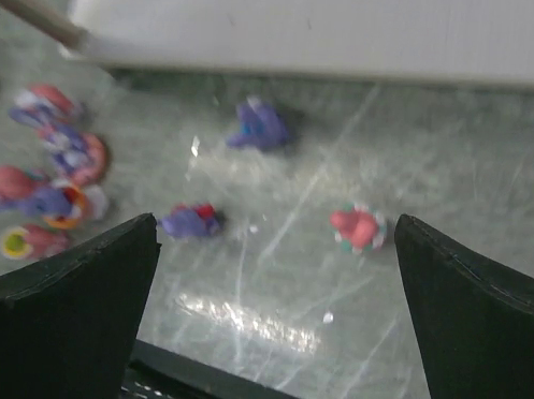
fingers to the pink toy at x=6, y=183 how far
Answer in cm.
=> 42.0
